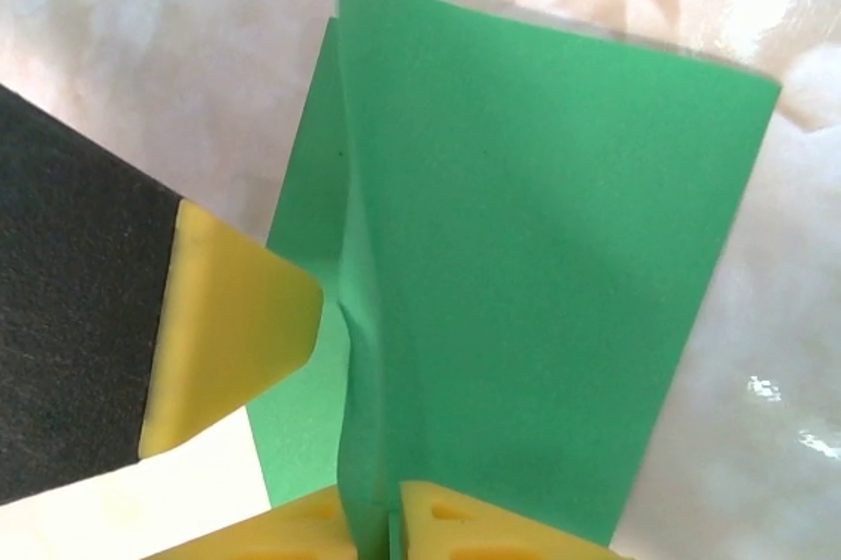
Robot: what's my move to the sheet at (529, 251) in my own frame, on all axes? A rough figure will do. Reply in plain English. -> 0.03 m right, 0.03 m up and 0.04 m forward, relative to the hand.
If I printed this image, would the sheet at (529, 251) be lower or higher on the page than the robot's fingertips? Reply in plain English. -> The sheet at (529, 251) is higher in the image.
